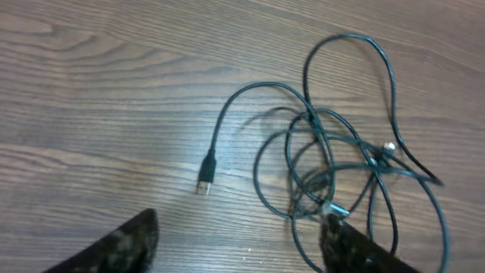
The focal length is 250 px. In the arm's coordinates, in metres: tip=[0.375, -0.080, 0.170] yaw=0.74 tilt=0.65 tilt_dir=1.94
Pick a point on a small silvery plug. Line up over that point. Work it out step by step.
Small silvery plug: at (204, 183)
Where the gripper would land: (197, 191)
Offset right in the image ≈ 0.007 m
Offset up in the image ≈ 0.007 m
Image right, in the arm's axes = (cos(yaw), sin(yaw)) = (cos(0.74), sin(0.74)) = (0.738, 0.674)
Image up, in the arm's axes = (-sin(yaw), cos(yaw)) = (-0.674, 0.738)
Move = offset right × image right + offset up × image up = 0.007 × (0.738, 0.674) + 0.007 × (-0.674, 0.738) = (0.000, 0.010) m
New position = tip + move = (0.375, -0.080) + (0.000, 0.010) = (0.375, -0.070) m
Length of the move = √(0.000² + 0.010²) = 0.010 m
Already lined up (within 0.02 m)? 0.010 < 0.02, so yes
